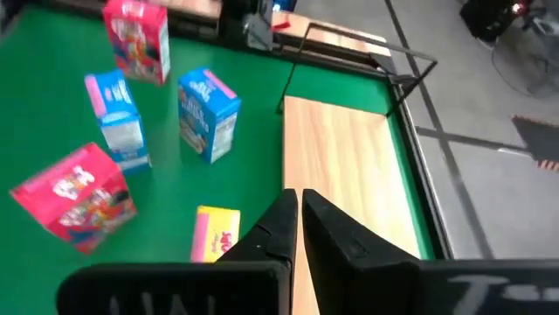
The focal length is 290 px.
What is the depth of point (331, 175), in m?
0.42
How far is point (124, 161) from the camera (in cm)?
35.6
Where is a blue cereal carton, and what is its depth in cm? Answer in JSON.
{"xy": [208, 101], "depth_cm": 33.7}
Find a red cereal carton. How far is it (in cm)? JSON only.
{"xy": [74, 197], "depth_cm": 24.4}
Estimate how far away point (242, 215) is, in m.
0.40
